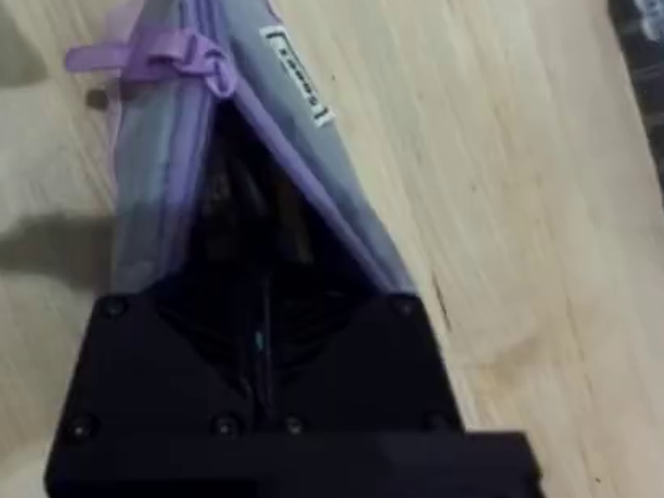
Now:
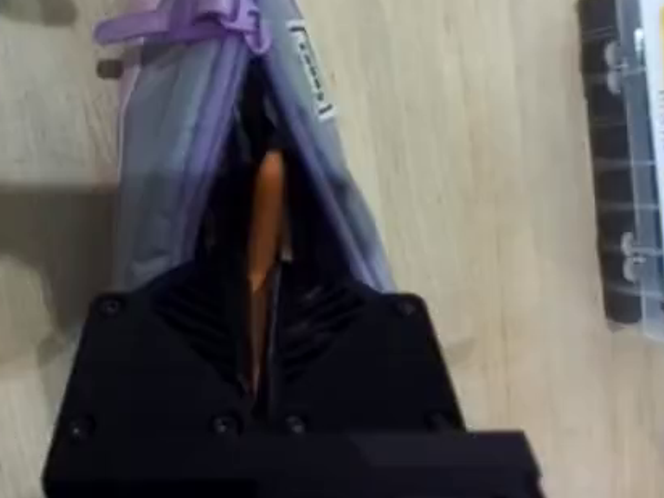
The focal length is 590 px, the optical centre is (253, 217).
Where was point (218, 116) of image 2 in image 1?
[190, 145]
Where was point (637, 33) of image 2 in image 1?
out of view
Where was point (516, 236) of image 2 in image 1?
[568, 213]
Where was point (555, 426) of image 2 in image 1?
[651, 417]
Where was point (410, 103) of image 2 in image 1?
[423, 91]
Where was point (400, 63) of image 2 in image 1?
[405, 51]
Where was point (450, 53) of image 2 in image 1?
[458, 31]
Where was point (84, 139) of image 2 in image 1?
[83, 187]
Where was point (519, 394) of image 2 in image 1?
[602, 386]
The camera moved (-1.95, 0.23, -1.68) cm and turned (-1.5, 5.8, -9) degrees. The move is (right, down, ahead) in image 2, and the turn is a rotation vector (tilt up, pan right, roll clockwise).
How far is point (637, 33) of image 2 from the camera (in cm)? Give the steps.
Same point in image 1: out of view, so can't triangulate
Depth ≈ 30.5 cm
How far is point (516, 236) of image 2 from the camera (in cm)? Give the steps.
Same point in image 1: (568, 213)
Lens distortion: small
Corrected for the turn = (568, 213) rotated by (1.5, -5.8, 9) degrees = (493, 241)
Shift in x = 493 - 516 = -23 px
Pixels from centre = 493 - 253 = 240 px
Depth = (focal length × move right - pixels from centre × move ahead) / shift = (590 × (-1.95) - 240 × (-1.68)) / (-23) = (-1150.5 - (-403.2)) / (-23) = -747.3 / (-23) = 32.5 cm
